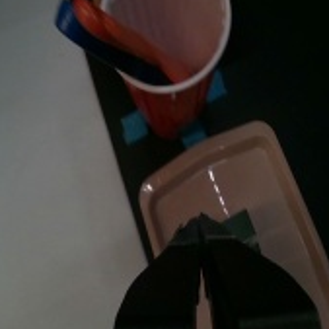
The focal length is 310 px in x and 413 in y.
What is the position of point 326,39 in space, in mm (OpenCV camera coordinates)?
(198, -114, 368)

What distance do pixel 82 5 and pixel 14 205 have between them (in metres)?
0.193

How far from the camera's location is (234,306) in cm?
7.6

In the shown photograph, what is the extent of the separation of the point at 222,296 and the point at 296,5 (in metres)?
0.377

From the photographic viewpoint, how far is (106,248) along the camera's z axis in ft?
1.028

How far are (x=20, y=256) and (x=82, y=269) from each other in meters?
0.067

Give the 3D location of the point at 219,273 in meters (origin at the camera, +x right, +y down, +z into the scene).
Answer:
(0.017, 0.026, 0.093)

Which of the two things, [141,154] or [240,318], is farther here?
[141,154]

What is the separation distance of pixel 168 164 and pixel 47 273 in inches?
5.86

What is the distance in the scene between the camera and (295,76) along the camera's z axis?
0.356 m

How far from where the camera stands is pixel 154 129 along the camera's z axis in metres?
0.332

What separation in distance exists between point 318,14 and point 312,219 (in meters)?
0.201

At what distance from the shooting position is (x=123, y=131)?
35.1 cm

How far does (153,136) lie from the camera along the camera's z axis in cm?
34.6

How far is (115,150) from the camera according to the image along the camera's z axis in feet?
1.132

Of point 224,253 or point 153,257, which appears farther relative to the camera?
point 153,257

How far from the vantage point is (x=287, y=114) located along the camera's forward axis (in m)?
0.343

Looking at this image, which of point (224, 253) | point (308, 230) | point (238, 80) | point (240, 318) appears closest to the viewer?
point (240, 318)

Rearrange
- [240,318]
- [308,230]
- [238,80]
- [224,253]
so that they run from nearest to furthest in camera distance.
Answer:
[240,318] < [224,253] < [308,230] < [238,80]

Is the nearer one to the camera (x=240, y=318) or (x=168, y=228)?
(x=240, y=318)

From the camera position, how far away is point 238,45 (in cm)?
37.4

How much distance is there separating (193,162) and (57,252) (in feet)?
0.516

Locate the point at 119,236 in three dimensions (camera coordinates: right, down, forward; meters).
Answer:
(-0.046, 0.056, 0.316)
